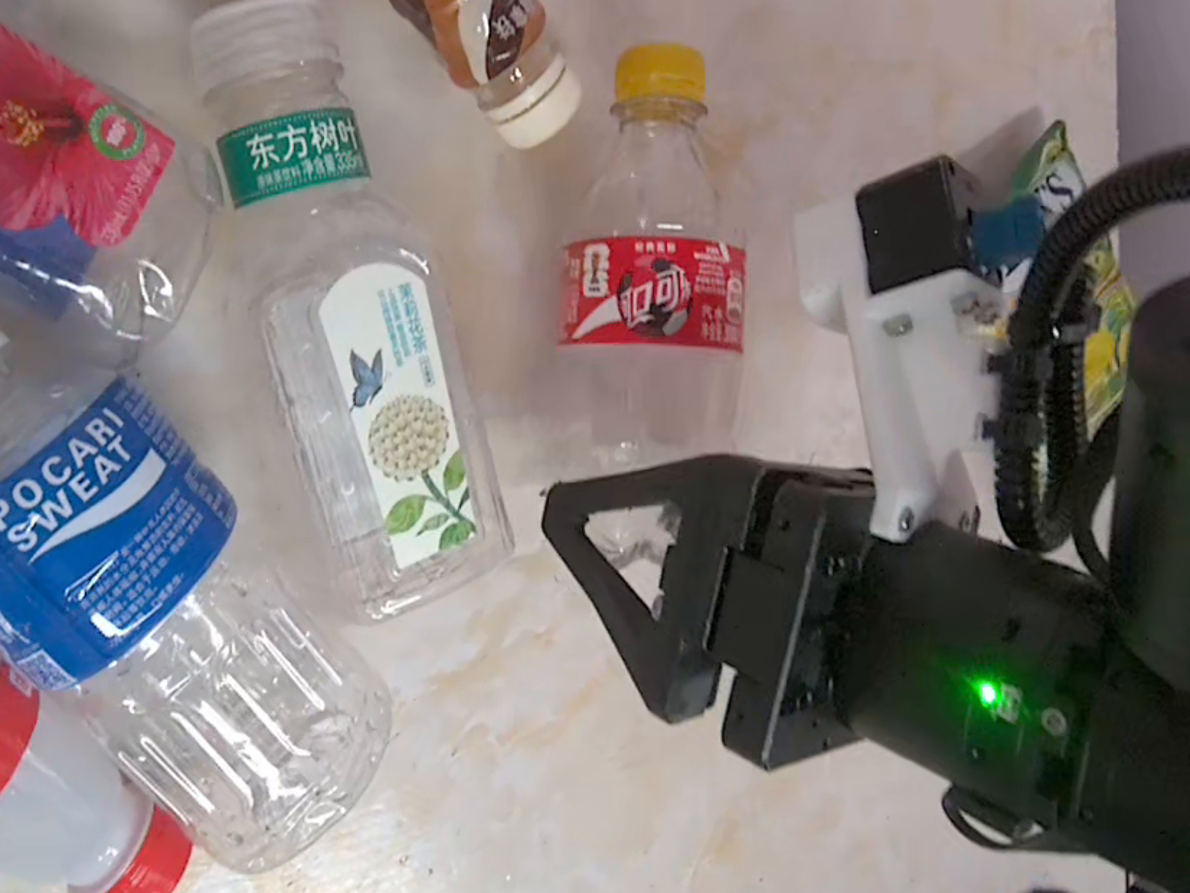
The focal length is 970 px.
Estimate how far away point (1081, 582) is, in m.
0.221
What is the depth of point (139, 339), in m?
0.239
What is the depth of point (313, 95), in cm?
26.6
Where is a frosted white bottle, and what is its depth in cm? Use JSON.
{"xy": [372, 391], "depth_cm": 26.2}
